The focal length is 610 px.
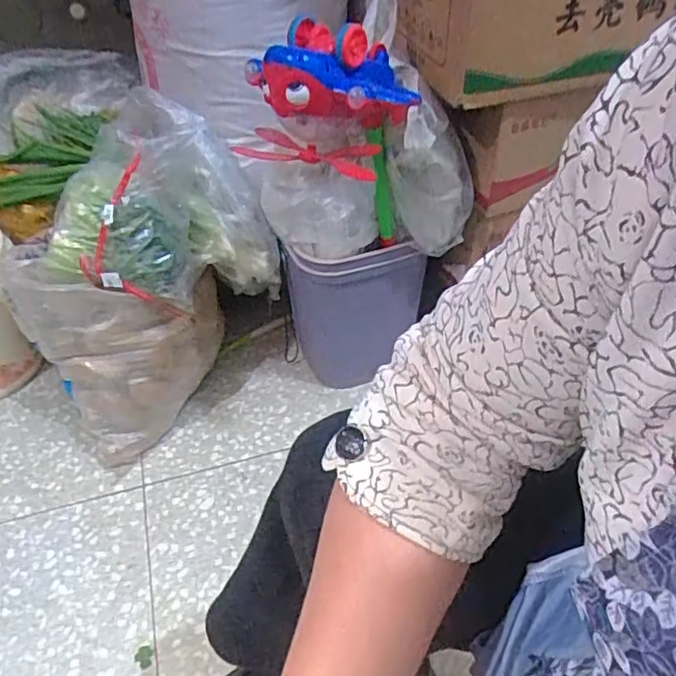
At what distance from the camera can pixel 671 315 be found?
0.729 feet

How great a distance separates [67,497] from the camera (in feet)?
3.386

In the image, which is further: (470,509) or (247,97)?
(247,97)

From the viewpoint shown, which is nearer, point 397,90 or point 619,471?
point 619,471

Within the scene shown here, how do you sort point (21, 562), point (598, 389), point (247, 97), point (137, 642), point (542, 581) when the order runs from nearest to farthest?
point (598, 389) → point (542, 581) → point (137, 642) → point (21, 562) → point (247, 97)

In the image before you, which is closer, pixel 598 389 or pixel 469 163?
pixel 598 389

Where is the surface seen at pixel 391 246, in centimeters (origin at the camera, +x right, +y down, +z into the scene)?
(8.4, -14.4, 96.5)

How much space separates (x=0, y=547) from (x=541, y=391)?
96.2 cm

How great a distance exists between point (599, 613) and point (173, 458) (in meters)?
0.905

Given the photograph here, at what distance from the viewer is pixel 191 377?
1111mm

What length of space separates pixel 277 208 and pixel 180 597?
1.967 ft

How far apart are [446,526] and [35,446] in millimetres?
1006

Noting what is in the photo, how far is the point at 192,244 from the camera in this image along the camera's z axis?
1052 mm

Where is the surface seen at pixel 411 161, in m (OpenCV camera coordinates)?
(0.100, -0.241, 0.836)

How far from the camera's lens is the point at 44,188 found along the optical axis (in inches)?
45.65

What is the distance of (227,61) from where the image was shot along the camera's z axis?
1.089 metres

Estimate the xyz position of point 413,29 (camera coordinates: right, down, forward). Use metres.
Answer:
(0.099, -0.406, 0.805)

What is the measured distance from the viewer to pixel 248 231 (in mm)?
1142

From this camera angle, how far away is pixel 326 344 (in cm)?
114.6

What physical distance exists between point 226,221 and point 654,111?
38.02 inches

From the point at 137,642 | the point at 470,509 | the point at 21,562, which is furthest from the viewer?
the point at 21,562

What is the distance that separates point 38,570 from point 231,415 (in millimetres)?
399

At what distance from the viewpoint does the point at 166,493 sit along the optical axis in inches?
40.51
